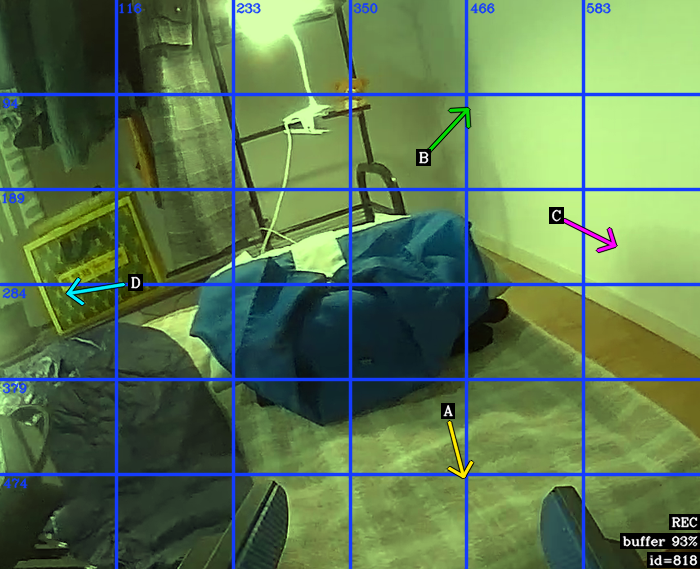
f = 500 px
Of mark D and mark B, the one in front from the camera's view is mark D.
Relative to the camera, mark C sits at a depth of 1014 mm.
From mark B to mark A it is 1397 mm.
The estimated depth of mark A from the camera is 311 mm.
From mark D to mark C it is 1336 mm.
